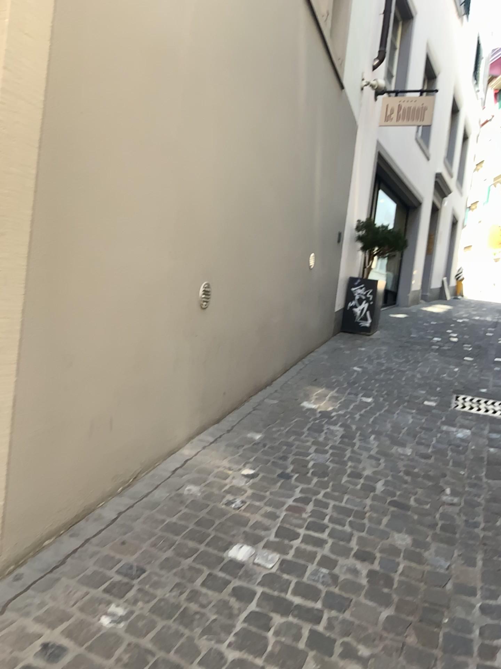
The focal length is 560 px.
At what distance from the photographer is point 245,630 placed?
1756 millimetres

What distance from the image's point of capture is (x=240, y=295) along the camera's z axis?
377cm

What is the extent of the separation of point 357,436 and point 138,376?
1.61 meters

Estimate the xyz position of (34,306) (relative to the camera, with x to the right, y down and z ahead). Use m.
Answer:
(-0.73, -0.09, 1.88)

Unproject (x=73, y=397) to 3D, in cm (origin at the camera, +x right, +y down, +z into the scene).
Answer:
(-69, 25, 215)

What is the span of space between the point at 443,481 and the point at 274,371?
6.69 ft

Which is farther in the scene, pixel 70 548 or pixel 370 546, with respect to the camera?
pixel 370 546

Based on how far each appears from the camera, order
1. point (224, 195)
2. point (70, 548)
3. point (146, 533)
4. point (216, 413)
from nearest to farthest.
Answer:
point (70, 548)
point (146, 533)
point (224, 195)
point (216, 413)

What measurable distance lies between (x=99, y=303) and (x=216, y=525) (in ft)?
3.42

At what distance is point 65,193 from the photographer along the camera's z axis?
77.2 inches

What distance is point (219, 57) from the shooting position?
295cm

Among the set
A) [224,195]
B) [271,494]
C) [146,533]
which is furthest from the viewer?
[224,195]

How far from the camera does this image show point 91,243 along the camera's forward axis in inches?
83.9

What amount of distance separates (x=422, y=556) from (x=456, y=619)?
35cm

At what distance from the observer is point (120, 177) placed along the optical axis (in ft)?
7.38

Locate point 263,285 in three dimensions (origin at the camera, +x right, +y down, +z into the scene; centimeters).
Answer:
(9, -36, 424)

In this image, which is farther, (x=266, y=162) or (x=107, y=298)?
(x=266, y=162)

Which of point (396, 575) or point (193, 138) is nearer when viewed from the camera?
point (396, 575)

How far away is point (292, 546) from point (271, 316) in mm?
2507

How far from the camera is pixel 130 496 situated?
2510mm

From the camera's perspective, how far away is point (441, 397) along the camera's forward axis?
457cm

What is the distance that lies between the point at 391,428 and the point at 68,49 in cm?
291

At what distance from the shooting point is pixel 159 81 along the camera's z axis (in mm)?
2416
